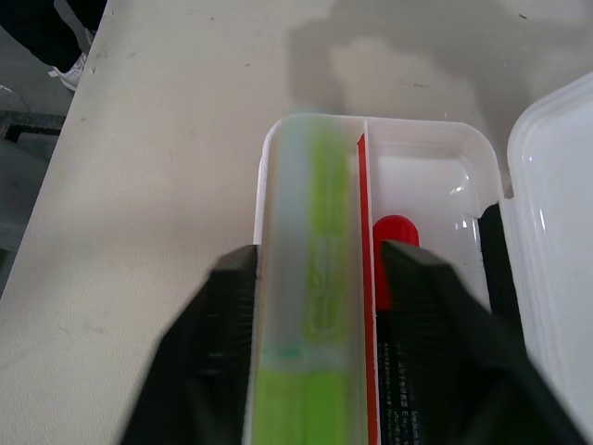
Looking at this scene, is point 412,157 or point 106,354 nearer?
point 106,354

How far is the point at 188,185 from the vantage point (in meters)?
0.15

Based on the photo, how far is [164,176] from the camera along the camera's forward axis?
14.9 cm

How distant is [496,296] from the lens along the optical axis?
5.61 inches

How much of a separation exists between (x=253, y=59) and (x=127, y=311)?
0.12 meters

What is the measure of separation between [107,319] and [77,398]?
27mm

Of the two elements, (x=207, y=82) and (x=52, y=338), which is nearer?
(x=52, y=338)

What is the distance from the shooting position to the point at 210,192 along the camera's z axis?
0.15m

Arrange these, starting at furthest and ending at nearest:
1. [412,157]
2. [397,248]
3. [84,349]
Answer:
[412,157]
[84,349]
[397,248]

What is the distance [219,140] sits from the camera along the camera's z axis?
0.511ft

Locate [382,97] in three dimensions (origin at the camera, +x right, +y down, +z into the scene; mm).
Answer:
(42, -58, 167)

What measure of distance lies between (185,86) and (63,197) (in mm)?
69

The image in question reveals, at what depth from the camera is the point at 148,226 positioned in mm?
144

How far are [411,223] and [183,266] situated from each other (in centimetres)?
9.0

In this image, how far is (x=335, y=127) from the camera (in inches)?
5.91

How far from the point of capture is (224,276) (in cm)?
7.9

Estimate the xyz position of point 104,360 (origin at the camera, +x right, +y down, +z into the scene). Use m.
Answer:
(-0.066, 0.049, 0.129)

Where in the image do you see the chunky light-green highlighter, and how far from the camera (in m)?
(313, 277), 0.128 m
